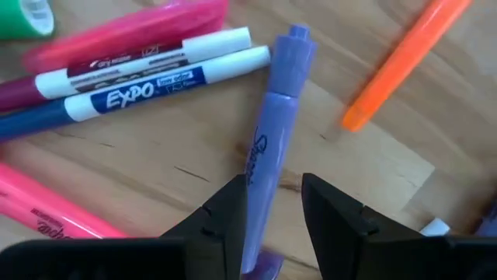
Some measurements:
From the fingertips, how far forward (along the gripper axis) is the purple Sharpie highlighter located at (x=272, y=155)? 0.4 in
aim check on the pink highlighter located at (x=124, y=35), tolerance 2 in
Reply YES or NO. NO
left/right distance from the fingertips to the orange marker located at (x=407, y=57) Right by 2.4 in
